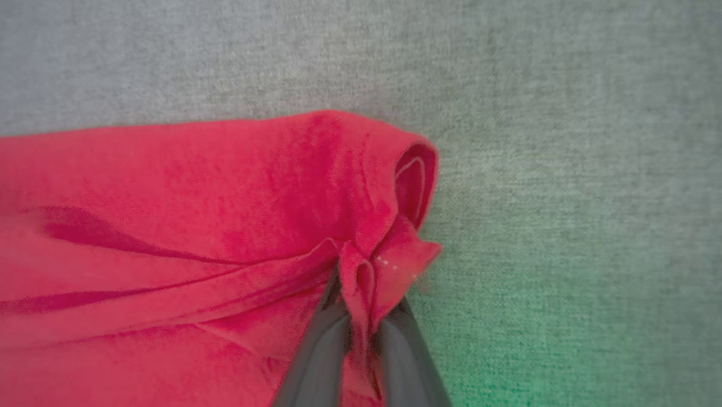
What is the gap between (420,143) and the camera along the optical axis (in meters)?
0.09

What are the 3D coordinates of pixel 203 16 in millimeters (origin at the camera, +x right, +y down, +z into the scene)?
(-55, -66, 112)

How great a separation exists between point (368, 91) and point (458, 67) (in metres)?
0.03

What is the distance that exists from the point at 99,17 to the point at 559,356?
204 mm

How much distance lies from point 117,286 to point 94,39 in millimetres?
98

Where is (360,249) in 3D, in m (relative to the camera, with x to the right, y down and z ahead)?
(0.000, 0.013, 0.084)

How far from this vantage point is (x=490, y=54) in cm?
9.3

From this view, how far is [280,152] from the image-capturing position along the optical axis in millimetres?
97

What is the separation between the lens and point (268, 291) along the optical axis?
0.10 metres

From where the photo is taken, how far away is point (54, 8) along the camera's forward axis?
12.9cm

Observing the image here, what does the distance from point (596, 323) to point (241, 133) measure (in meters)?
0.12

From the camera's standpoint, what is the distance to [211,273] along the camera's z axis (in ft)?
0.33

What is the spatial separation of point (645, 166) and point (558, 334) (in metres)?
0.05

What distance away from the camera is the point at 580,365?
83mm

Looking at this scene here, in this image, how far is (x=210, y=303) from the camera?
0.319 feet

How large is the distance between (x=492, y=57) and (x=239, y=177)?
8.6 cm

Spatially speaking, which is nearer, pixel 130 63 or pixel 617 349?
pixel 617 349

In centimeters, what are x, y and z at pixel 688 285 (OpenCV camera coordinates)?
(9.2, 2.2, 7.9)

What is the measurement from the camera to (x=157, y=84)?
0.11 m

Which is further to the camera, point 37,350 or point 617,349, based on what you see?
point 37,350

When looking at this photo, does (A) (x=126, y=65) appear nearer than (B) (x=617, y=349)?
No
